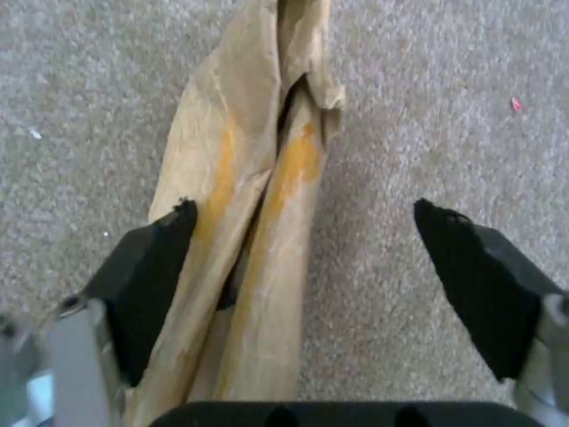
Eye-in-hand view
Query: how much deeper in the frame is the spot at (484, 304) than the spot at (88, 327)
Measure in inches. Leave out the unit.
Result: 0.9
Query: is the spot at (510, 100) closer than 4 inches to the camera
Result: No
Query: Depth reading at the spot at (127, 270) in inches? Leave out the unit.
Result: 3.1
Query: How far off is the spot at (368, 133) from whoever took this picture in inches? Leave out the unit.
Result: 6.2
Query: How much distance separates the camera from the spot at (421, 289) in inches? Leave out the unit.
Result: 6.0
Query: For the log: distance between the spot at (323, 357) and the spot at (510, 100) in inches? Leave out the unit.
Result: 6.6
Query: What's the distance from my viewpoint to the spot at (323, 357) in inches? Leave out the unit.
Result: 5.4
